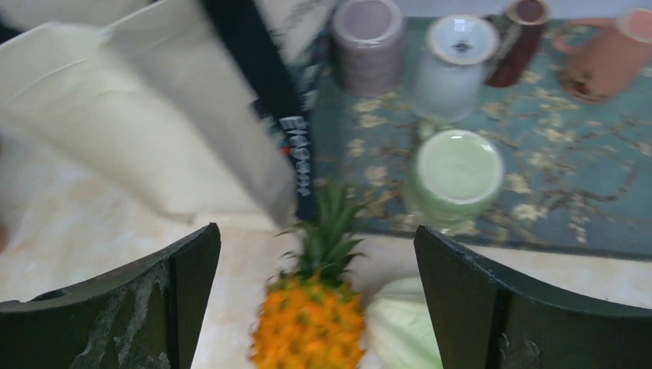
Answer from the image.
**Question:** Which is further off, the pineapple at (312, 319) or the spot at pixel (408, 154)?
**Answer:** the spot at pixel (408, 154)

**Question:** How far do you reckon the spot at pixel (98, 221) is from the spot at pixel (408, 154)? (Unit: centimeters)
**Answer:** 39.8 centimeters

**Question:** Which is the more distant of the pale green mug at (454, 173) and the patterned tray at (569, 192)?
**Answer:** the patterned tray

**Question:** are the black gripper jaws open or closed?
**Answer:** open, with a gap between them

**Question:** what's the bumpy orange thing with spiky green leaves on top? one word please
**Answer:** pineapple

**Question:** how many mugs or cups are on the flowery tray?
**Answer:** there are five of them.

